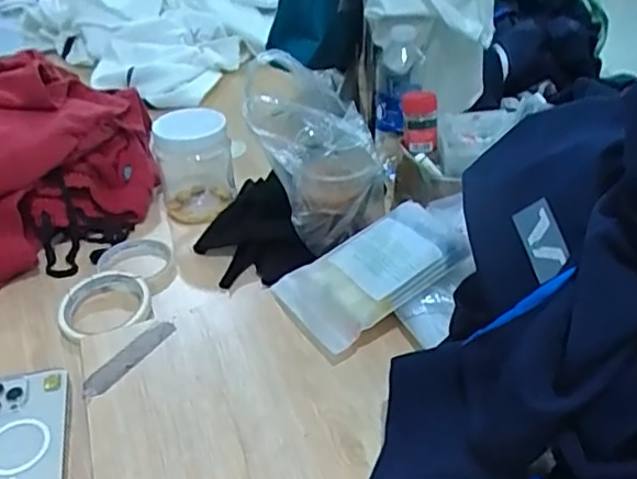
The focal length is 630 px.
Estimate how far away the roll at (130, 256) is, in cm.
73.9
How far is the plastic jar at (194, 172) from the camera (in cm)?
81.1
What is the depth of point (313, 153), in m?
0.629
